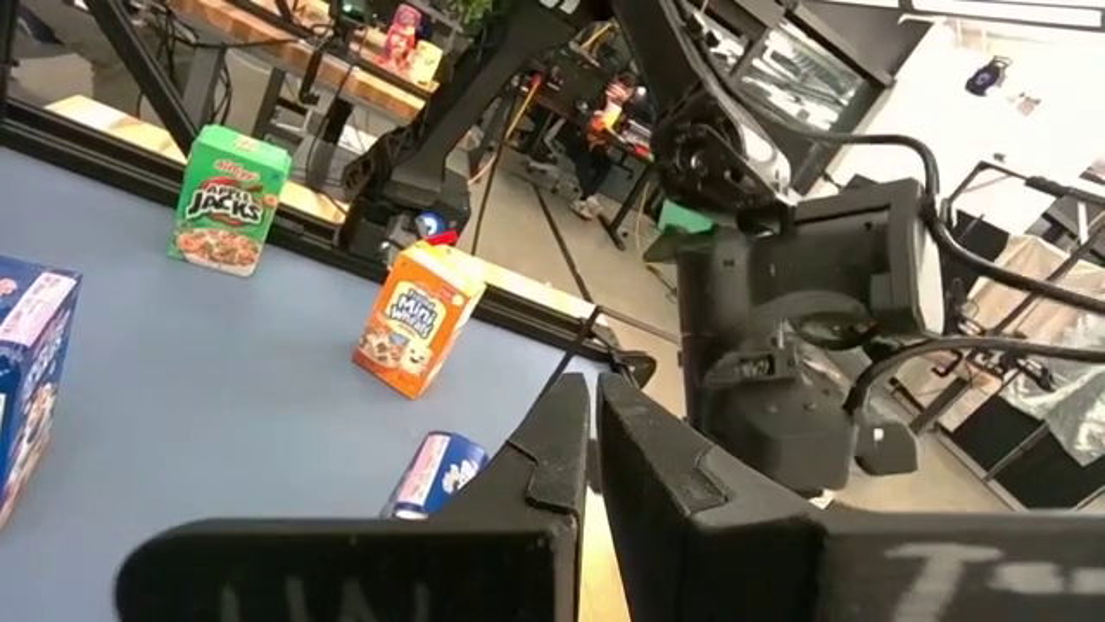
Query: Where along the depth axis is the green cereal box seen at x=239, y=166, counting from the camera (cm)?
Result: Estimated at 50.9 centimetres.
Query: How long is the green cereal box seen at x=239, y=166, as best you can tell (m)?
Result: around 0.130 metres
